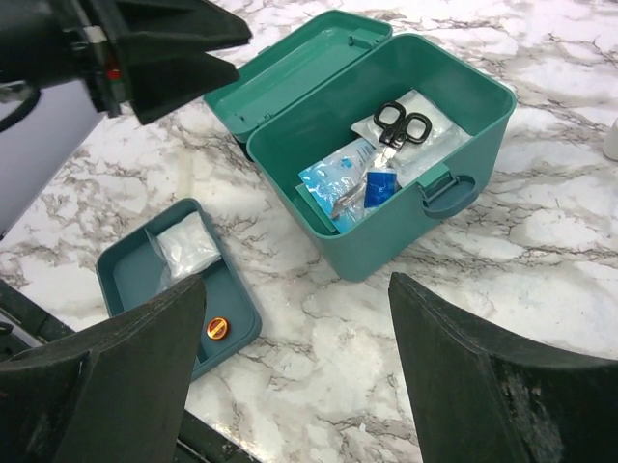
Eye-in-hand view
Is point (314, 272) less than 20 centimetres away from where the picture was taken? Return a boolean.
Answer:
false
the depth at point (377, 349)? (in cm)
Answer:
38.0 centimetres
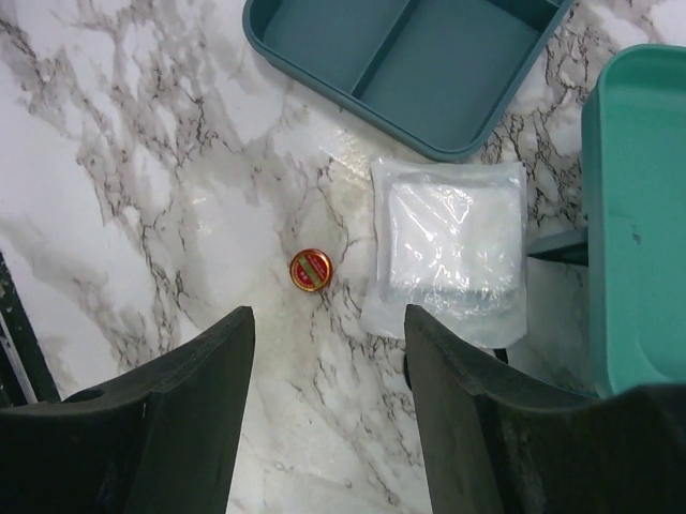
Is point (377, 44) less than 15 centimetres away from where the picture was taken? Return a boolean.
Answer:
false
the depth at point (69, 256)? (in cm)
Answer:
26.8 centimetres
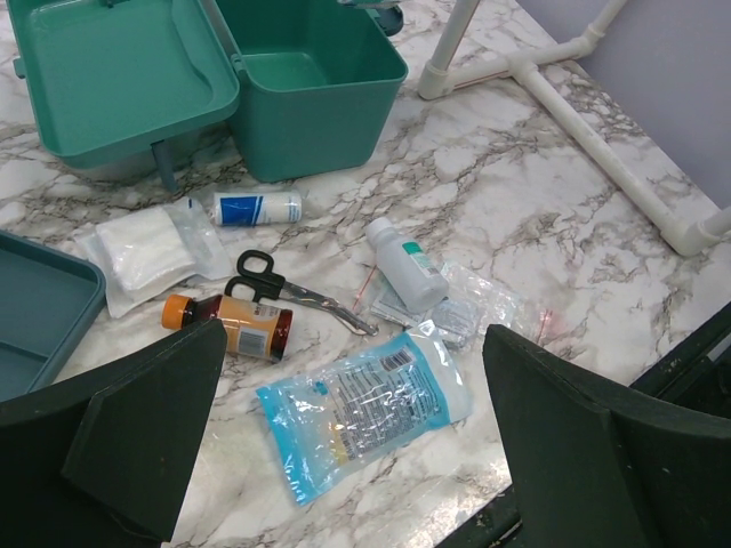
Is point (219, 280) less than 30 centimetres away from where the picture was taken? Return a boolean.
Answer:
false
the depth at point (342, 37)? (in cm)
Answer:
52.0 centimetres
